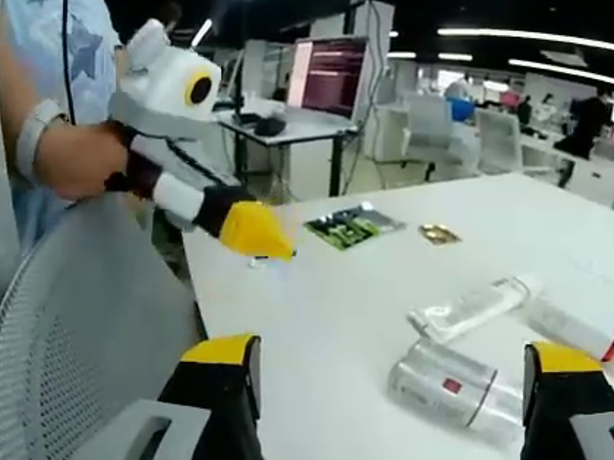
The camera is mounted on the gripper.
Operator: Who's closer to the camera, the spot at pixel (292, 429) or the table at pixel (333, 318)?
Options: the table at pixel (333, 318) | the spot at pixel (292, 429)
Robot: the spot at pixel (292, 429)
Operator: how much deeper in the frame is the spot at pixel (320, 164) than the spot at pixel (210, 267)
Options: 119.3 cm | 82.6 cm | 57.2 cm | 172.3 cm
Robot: 172.3 cm
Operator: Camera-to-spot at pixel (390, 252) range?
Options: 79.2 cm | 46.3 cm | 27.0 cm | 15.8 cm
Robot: 46.3 cm
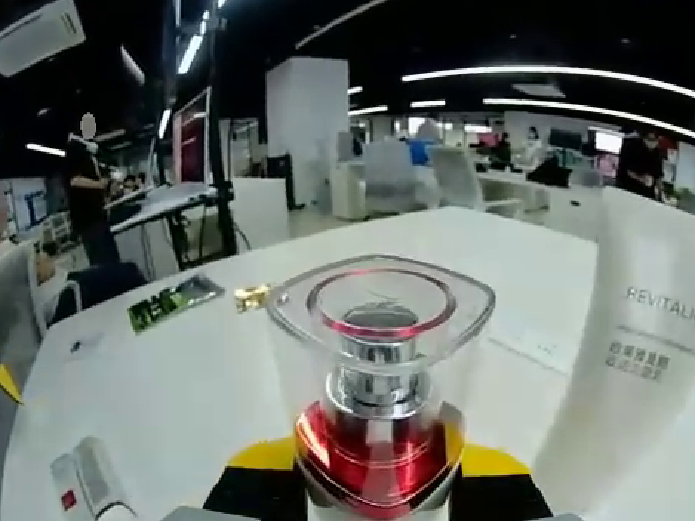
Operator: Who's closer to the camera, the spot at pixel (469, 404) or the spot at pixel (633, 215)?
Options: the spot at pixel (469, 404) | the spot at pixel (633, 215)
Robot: the spot at pixel (633, 215)
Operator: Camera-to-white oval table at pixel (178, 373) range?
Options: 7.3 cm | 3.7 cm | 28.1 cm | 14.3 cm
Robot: 28.1 cm
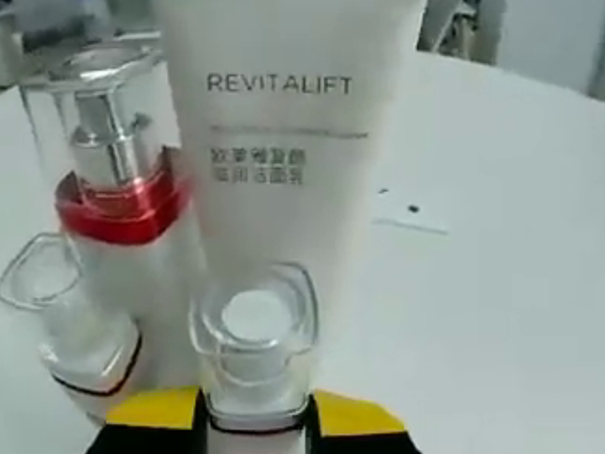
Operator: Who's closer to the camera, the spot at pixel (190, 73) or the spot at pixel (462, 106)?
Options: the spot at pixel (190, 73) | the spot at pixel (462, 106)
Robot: the spot at pixel (190, 73)
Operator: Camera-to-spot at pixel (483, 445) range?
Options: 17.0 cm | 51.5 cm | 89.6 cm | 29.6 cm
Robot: 17.0 cm
